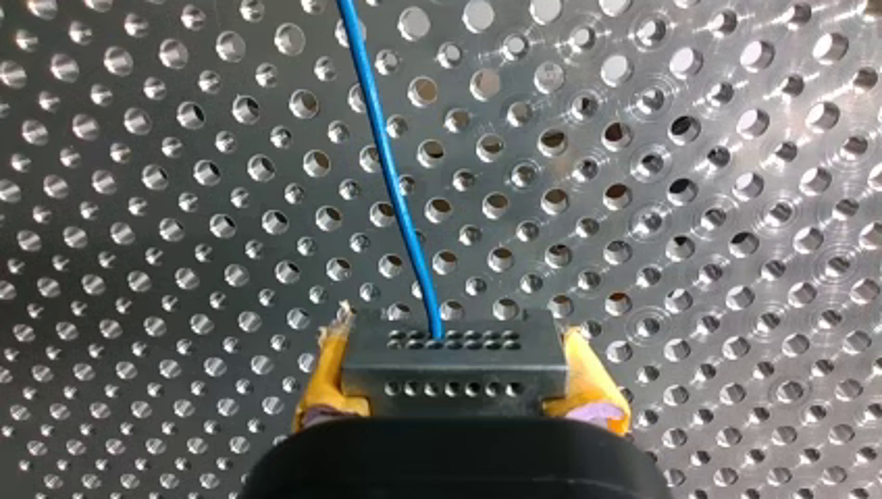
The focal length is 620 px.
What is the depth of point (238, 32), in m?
0.200
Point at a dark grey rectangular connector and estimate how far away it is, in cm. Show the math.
Pixel: (481, 373)
Opposite edges: (344, 362), (564, 362)
Apparent size = 564 - 344 = 220 px
True size: about 4.0 cm
Depth = focal length * true size / apparent size = 620 * 4.0 / 220 = 11.3 cm
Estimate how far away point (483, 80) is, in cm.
19.8
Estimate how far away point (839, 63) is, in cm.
18.4
